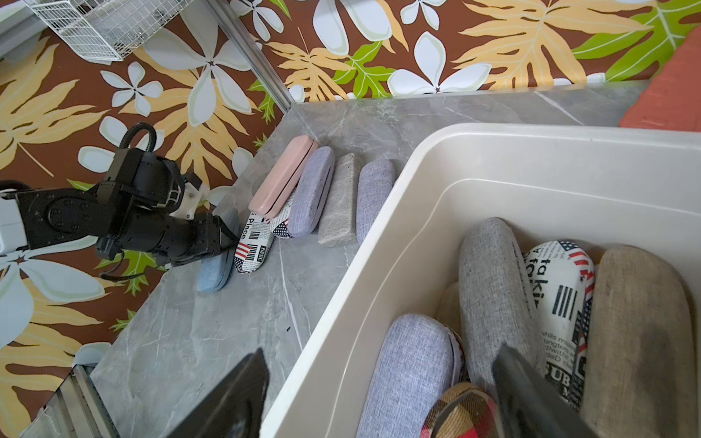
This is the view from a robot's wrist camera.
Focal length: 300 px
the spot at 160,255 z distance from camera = 19.1in.
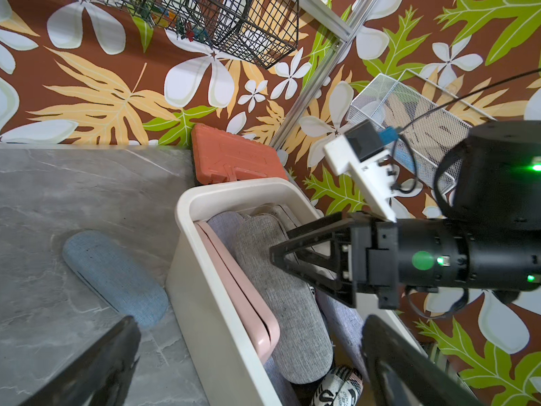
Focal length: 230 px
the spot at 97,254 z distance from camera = 11.4in.
